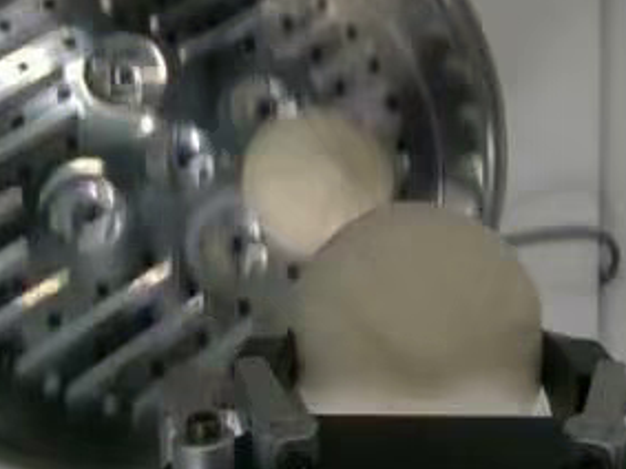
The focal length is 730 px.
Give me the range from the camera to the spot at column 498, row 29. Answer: The spot at column 498, row 29 sits about 58.7cm away.
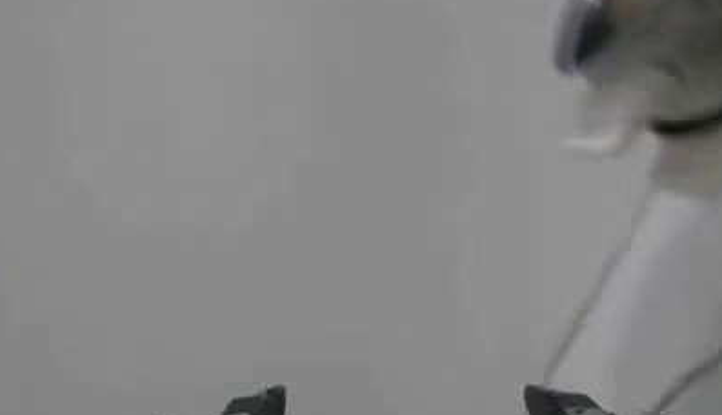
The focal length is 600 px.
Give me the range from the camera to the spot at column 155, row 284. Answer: The spot at column 155, row 284 sits about 69.2cm away.
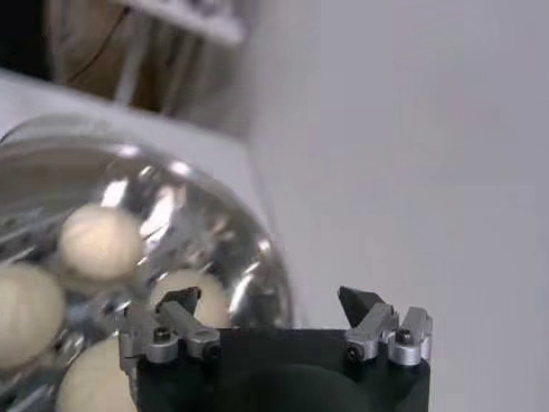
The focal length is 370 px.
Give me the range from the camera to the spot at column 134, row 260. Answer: The spot at column 134, row 260 sits about 34.0cm away.
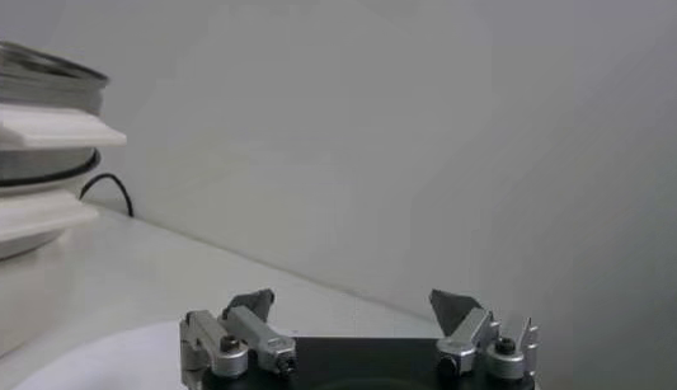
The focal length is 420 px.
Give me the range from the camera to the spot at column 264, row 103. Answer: The spot at column 264, row 103 sits about 58.4cm away.
